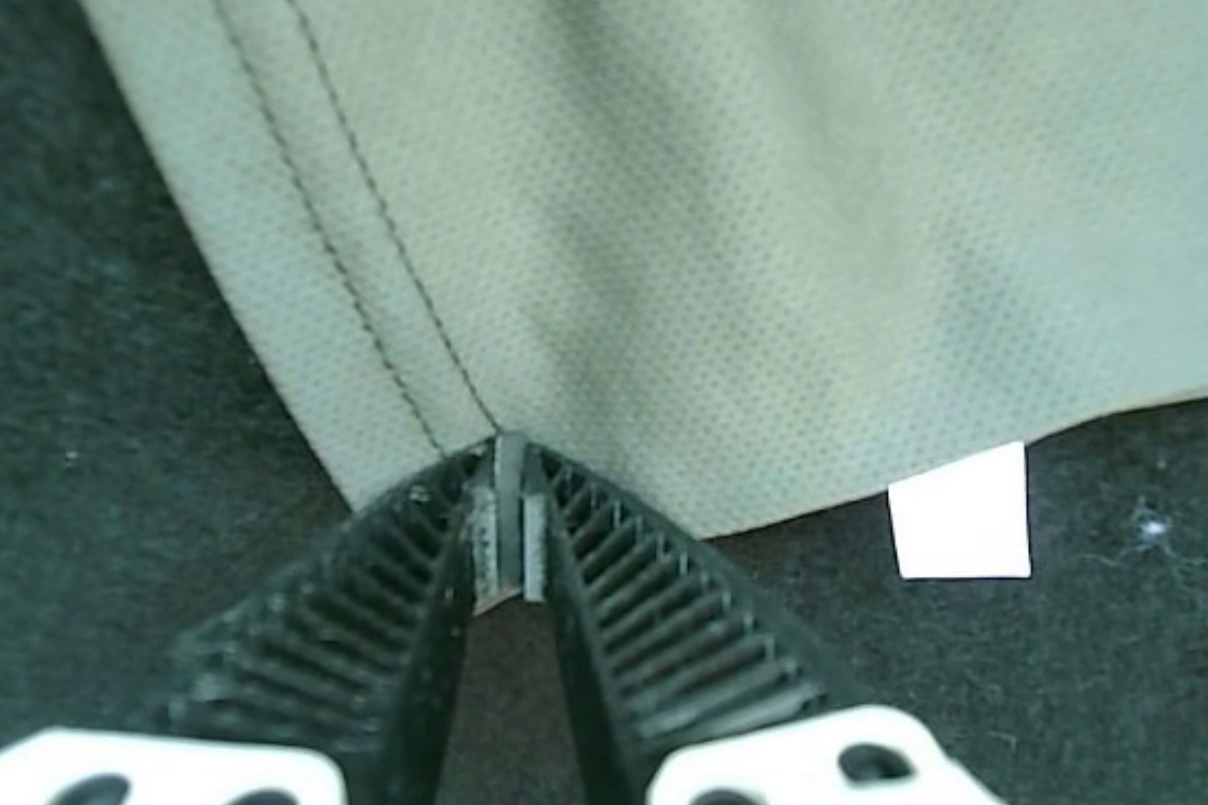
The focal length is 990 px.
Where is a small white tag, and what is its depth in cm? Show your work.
Pixel: (959, 515)
Edges: (892, 515), (1025, 509)
Size in pixels = sqrt((1025 - 892)^2 + (515 - 509)^2) = 133 px
Real size ≈ 2.0 cm
Depth = focal length * real size / size in pixels = 990 * 2.0 / 133 = 14.9 cm
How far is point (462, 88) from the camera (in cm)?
14.1
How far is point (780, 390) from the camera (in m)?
0.145
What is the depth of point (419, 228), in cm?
14.0
